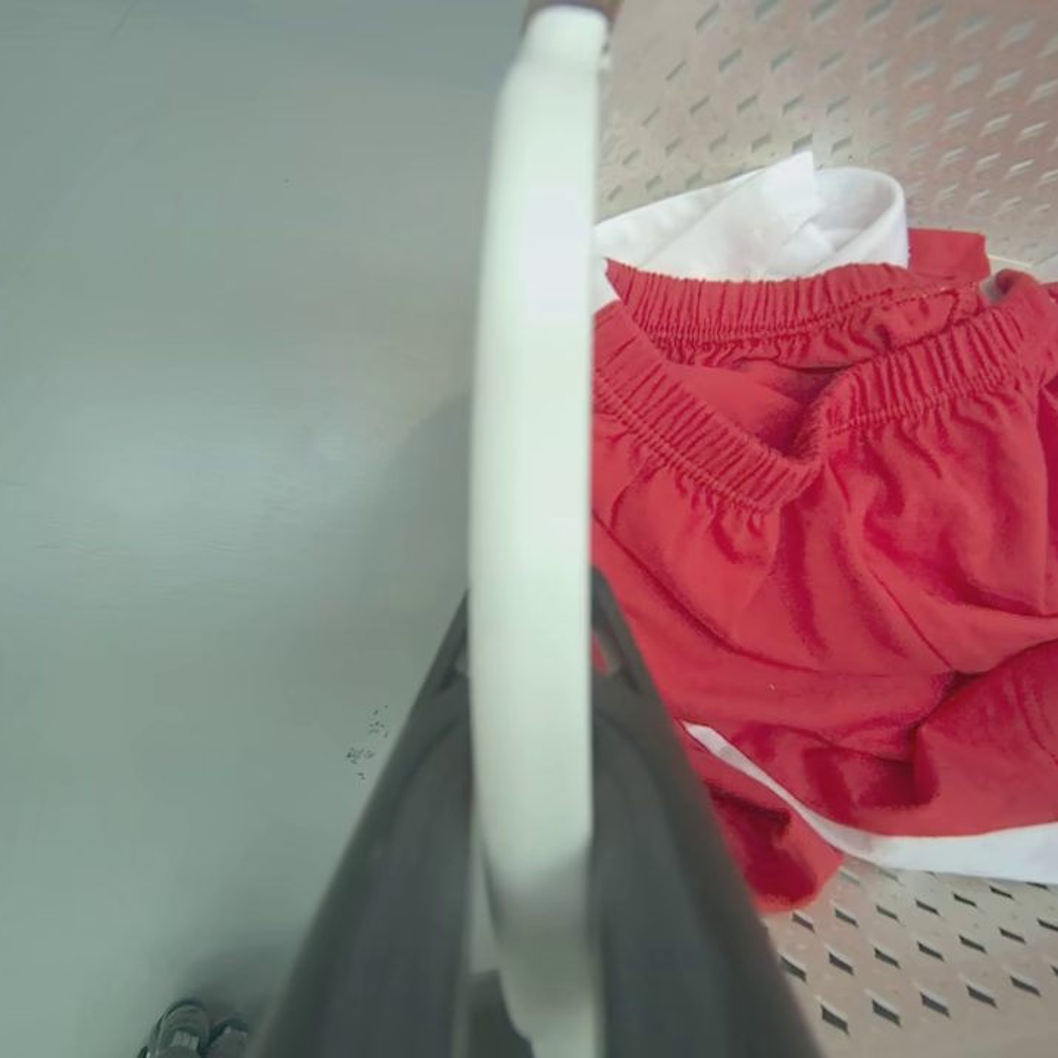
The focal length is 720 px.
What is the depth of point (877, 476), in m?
0.193
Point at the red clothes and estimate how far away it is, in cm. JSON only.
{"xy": [883, 529], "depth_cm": 19.1}
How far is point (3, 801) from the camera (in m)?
0.206
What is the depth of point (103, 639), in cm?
21.1
